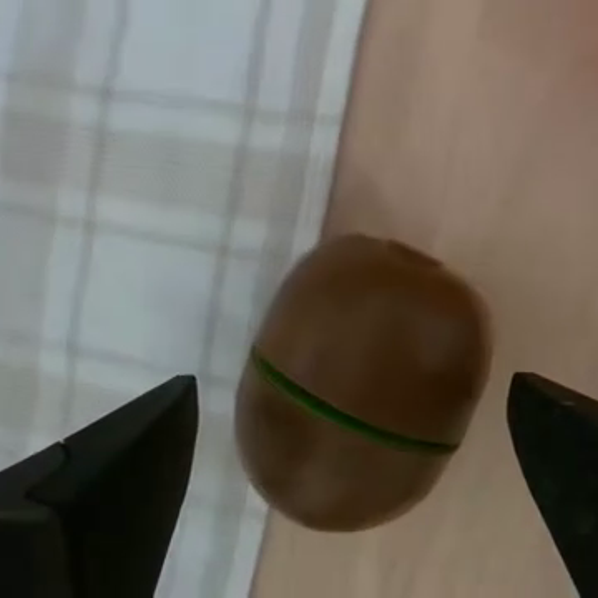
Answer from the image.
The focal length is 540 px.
Q1. What's the camera depth reading for the brown fruit? Roughly is fine. Answer in a sentence.
A1. The distance from the camera to the brown fruit is 10 cm.

Q2. will need to grip the brown fruit, how wide is it
Roughly is fine. Answer in a sentence.
A2. From the image, the width of the brown fruit is estimated at 4 cm.

